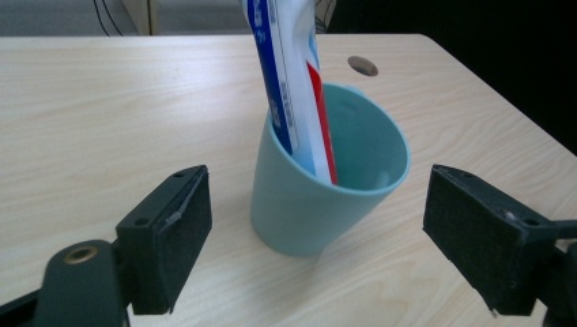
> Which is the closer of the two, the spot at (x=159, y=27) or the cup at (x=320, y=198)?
The cup at (x=320, y=198)
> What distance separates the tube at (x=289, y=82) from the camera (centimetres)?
~13.6 centimetres
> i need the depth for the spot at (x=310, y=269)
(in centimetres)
~21.9 centimetres
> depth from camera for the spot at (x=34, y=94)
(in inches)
~9.7 inches
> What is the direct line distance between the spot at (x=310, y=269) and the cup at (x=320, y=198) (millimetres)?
~94 millimetres
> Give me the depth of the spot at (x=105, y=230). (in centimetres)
~19.5 centimetres
